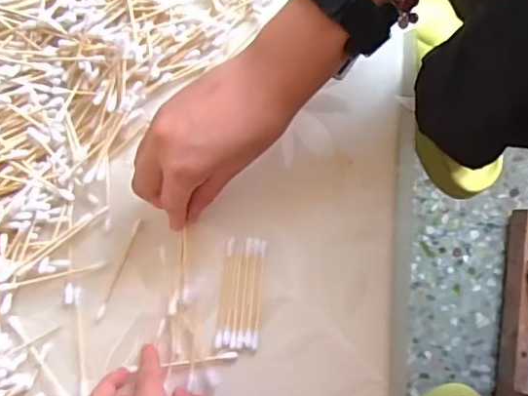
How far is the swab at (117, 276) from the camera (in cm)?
37.2
